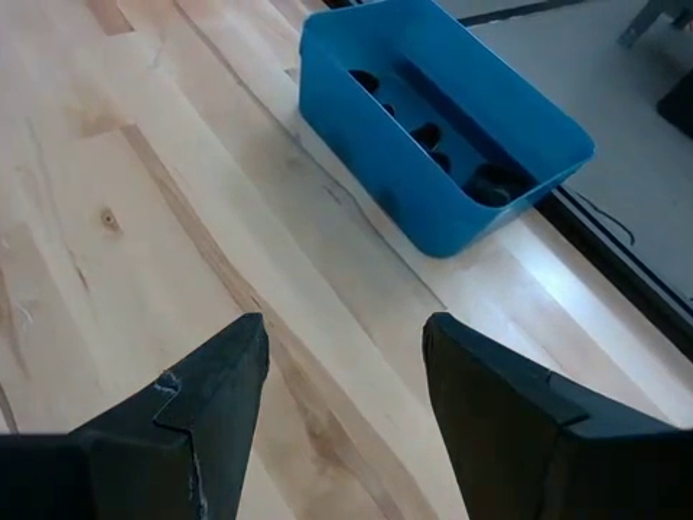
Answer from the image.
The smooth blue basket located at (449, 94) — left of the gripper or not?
No.
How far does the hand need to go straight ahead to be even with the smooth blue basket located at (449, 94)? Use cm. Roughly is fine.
31cm more.
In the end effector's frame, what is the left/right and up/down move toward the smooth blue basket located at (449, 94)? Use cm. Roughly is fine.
Go 10cm to the right and 4cm up.
